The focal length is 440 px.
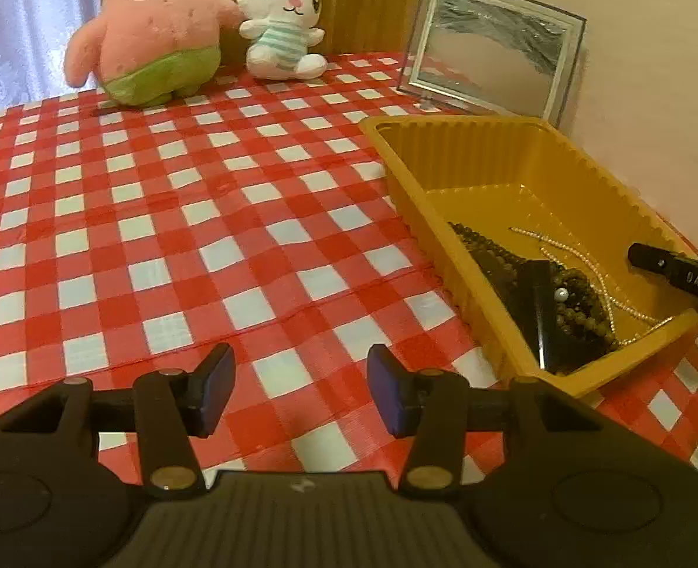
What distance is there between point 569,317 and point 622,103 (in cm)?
36.4

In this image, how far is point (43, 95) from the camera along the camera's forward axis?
3.444ft

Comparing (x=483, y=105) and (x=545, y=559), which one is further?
(x=483, y=105)

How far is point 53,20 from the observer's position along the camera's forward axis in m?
0.910

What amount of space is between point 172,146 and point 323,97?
21.0 centimetres

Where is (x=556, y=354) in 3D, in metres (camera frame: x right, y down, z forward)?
(0.117, 0.041, 0.224)

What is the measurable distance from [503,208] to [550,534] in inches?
14.48

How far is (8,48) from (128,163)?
112.7 cm

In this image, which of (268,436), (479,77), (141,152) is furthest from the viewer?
(479,77)

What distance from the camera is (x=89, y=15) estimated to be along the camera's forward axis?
0.964 metres

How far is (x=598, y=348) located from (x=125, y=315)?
0.954 feet

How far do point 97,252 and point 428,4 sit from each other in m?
0.474

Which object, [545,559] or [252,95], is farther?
[252,95]

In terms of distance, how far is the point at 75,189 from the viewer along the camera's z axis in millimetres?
327

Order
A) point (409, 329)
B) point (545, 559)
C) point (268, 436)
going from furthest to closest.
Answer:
point (409, 329) > point (268, 436) > point (545, 559)

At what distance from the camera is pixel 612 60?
0.421 metres

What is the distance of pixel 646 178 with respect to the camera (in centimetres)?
43.7

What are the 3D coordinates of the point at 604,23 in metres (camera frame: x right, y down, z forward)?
(0.333, -0.312, 0.407)

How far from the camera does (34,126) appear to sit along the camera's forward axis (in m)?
0.395

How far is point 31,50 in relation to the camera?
36.73 inches

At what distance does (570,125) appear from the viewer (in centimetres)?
51.6

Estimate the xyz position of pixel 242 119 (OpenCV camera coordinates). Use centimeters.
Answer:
(-11.5, -17.8, 44.3)

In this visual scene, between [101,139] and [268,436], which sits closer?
[268,436]
